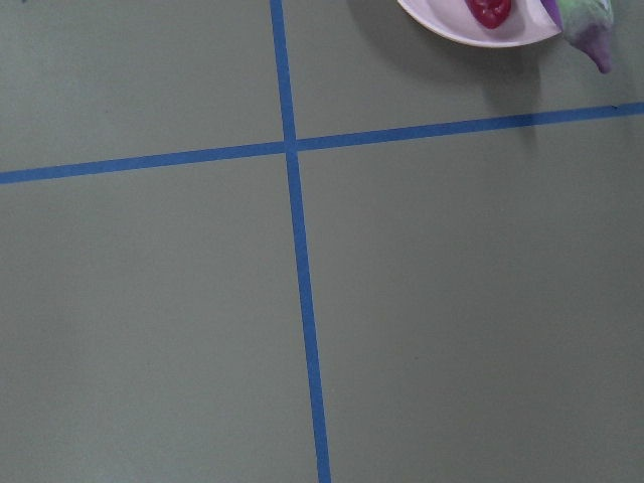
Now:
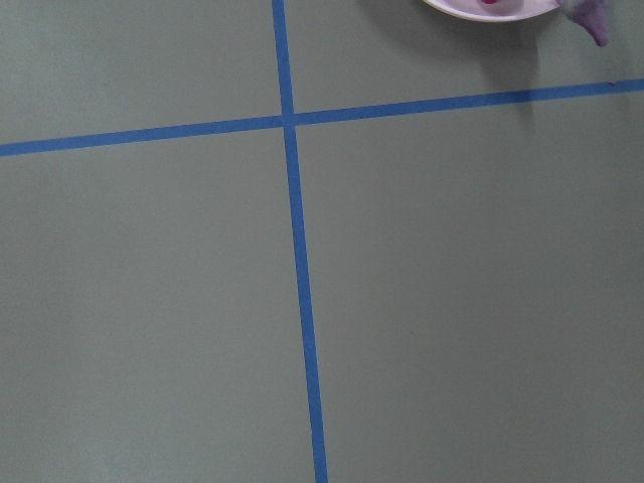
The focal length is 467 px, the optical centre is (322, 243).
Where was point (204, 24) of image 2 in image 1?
[206, 50]
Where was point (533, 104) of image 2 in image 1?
[536, 128]
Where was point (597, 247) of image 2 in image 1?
[601, 271]
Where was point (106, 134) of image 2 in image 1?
[107, 161]
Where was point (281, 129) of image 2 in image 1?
[283, 154]
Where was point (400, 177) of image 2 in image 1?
[403, 203]
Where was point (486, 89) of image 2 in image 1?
[488, 113]
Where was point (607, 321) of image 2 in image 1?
[612, 346]
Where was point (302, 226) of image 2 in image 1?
[305, 253]
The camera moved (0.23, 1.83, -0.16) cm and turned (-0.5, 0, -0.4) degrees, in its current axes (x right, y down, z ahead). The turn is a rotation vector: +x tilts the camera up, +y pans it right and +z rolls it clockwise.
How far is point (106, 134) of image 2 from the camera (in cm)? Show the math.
In image 1: (107, 161)
Lens distortion: small
Without the rotation = (107, 161) rotated by (0.5, 0, 0.4) degrees = (107, 155)
Disparity in y = 155 - 134 = 21 px
Pixels from centre = 155 - 243 = -88 px
Depth = (focal length × move down - pixels from centre × move ahead) / disparity = (467 × 1.83 - (-88) × (-0.16)) / 21 = (854.61 - 14.08) / 21 = 840.53 / 21 = 40.0 cm
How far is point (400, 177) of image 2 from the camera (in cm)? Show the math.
In image 1: (403, 203)
Lens distortion: small
Without the rotation = (403, 203) rotated by (0.5, 0, 0.4) degrees = (403, 199)
Disparity in y = 199 - 177 = 22 px
Pixels from centre = 199 - 243 = -44 px
Depth = (focal length × move down - pixels from centre × move ahead) / disparity = (467 × 1.83 - (-44) × (-0.16)) / 22 = (854.61 - 7.04) / 22 = 847.57 / 22 = 38.5 cm
